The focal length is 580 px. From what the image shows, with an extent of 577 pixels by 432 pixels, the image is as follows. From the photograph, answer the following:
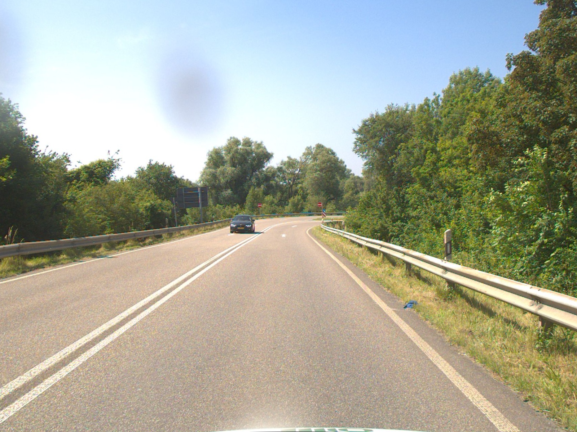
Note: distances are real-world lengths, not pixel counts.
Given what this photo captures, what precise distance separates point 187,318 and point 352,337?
259 cm

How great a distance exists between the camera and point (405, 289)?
11287mm

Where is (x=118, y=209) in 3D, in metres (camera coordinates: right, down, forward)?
(-12.17, -0.42, 41.86)

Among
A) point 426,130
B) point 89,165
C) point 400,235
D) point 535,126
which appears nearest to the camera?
point 535,126

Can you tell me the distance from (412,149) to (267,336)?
57524 mm

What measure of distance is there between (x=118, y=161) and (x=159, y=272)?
1413 inches

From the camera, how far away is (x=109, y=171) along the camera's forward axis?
48.4 meters

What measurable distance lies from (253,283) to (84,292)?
354 centimetres

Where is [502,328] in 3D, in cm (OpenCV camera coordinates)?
(263, 132, 714)

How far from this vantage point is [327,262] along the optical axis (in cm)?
1856

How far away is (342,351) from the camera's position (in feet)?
21.6

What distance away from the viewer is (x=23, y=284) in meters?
12.8

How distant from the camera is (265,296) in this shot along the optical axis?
35.6 ft

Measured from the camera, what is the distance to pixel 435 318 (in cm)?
834

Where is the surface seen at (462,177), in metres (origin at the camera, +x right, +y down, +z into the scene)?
(10.16, -2.13, 33.88)

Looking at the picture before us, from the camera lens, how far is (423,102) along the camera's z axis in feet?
192

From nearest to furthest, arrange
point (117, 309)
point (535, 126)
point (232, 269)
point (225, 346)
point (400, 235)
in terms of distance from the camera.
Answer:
point (225, 346) → point (117, 309) → point (232, 269) → point (535, 126) → point (400, 235)

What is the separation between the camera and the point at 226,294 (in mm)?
11157

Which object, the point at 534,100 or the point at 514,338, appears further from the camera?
the point at 534,100

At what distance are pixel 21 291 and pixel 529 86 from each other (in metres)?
19.6

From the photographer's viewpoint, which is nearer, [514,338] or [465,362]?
[465,362]

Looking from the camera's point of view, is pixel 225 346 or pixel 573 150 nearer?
pixel 225 346

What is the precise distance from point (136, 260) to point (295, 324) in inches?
462
